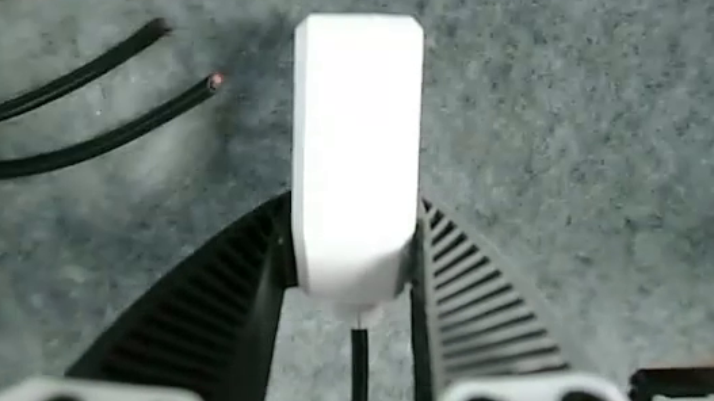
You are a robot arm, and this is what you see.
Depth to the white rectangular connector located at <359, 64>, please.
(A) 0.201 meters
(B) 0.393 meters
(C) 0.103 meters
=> (C)
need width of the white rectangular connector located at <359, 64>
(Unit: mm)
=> 22 millimeters
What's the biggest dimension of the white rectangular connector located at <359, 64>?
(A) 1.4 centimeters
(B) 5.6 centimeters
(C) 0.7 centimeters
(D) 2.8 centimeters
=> (B)
